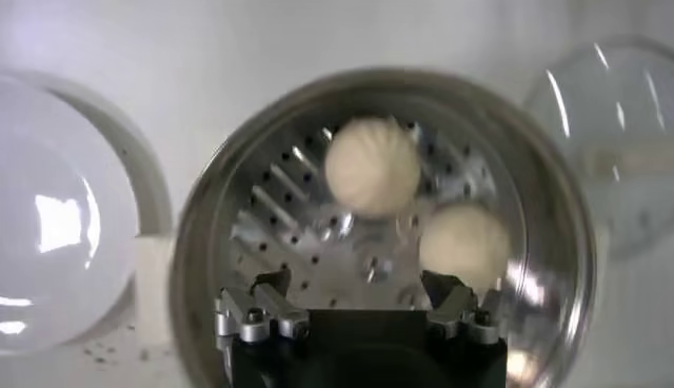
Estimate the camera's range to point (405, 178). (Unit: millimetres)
252 millimetres
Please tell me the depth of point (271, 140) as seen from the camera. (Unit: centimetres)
27.5 centimetres
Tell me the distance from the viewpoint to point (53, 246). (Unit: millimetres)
414 millimetres
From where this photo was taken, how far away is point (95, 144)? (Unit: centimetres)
38.4 centimetres
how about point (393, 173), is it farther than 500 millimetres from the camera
No
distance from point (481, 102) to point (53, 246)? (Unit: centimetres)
49.5 centimetres
